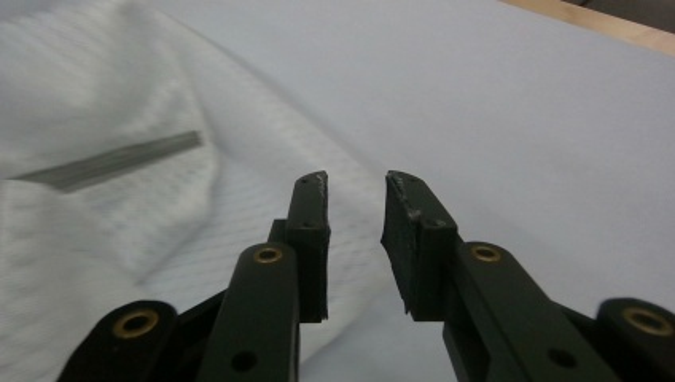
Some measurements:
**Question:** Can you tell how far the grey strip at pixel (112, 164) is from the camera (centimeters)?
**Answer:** 20.8 cm

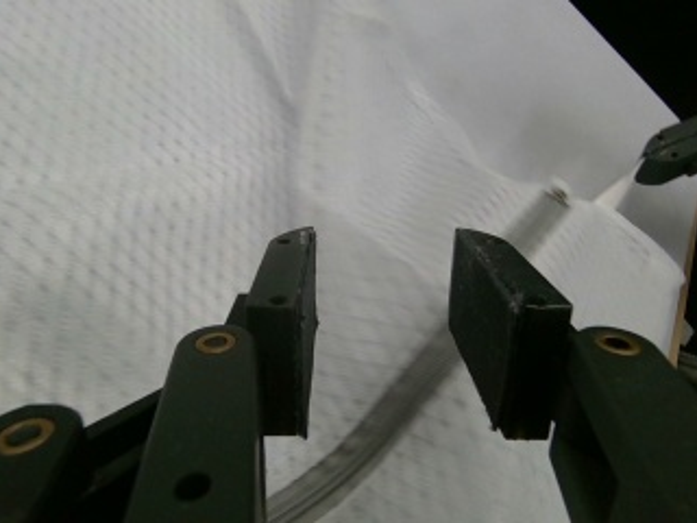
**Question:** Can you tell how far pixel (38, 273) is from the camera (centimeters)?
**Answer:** 13.5 cm

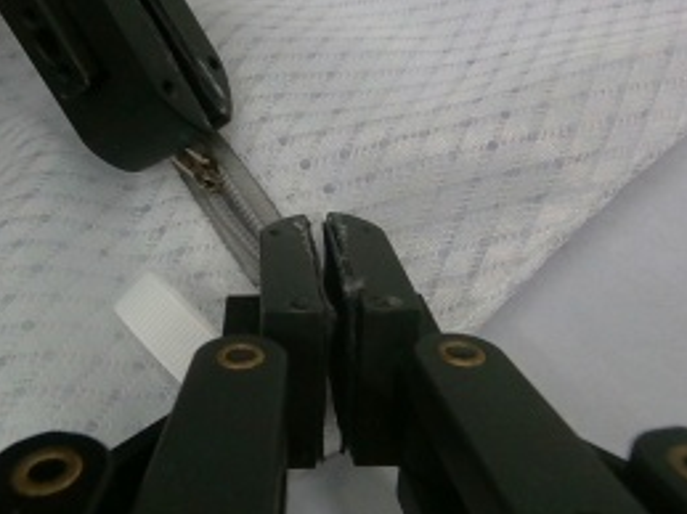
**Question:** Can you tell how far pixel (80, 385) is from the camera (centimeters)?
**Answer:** 9.2 cm

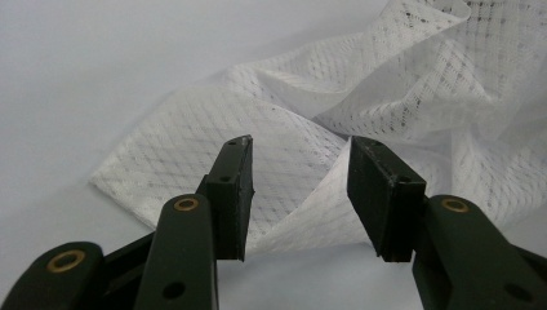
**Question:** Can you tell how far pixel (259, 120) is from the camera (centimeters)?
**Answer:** 18.1 cm

